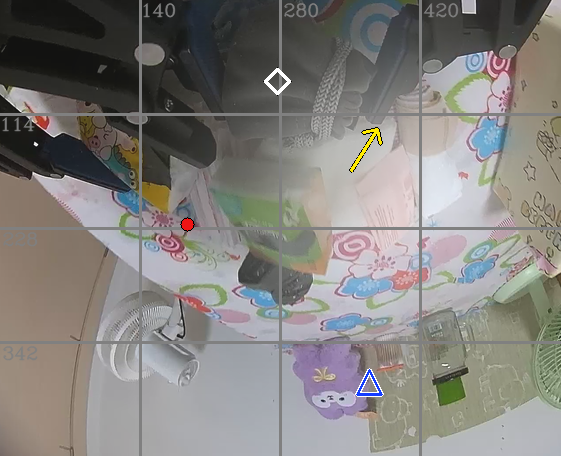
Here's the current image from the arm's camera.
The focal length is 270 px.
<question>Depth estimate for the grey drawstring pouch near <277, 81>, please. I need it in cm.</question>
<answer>7.9</answer>
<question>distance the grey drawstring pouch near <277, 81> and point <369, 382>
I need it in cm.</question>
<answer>64.0</answer>
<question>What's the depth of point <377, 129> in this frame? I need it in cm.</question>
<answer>12.2</answer>
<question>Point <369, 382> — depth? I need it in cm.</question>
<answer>52.7</answer>
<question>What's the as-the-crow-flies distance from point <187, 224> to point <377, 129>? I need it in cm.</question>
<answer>15.6</answer>
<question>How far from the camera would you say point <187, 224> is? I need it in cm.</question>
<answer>20.7</answer>
